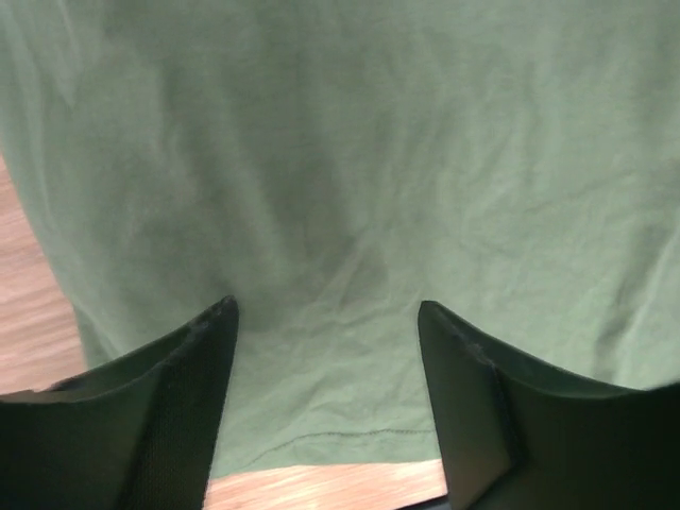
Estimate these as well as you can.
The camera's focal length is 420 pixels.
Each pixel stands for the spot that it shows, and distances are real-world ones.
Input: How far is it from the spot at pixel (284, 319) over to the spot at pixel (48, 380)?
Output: About 4.3 in.
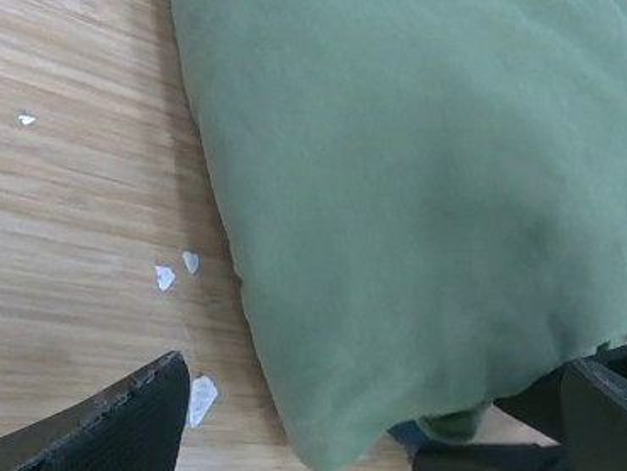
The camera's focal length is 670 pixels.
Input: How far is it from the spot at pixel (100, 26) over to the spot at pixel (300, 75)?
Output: About 2.5 in.
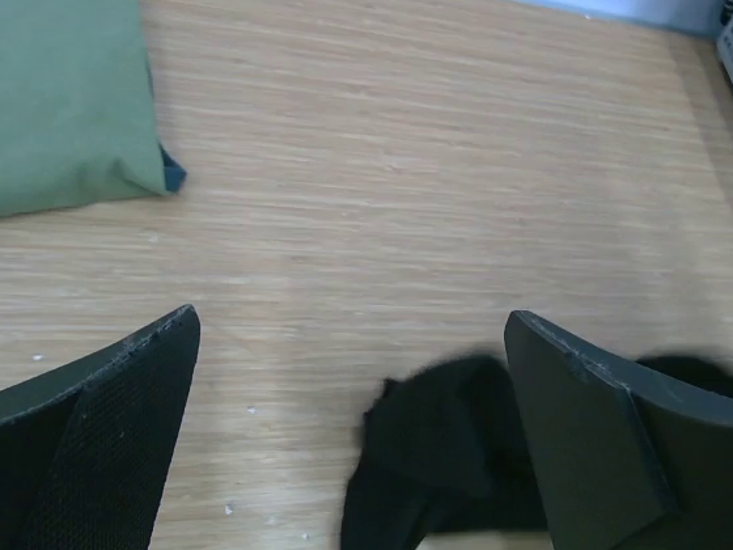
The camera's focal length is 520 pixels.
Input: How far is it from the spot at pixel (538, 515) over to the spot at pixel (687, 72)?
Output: About 20.8 in.
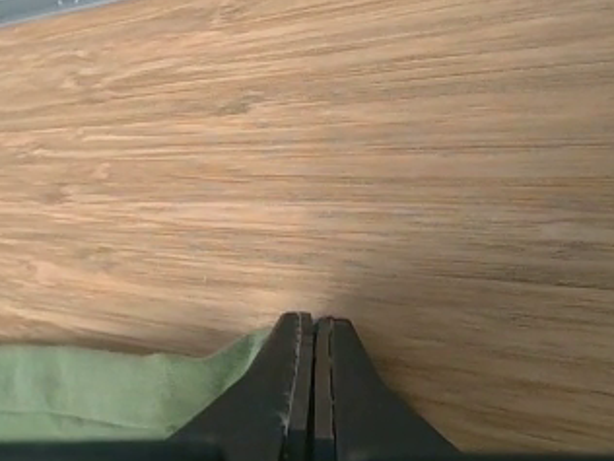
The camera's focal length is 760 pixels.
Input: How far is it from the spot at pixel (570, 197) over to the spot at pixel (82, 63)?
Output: About 5.5 in.
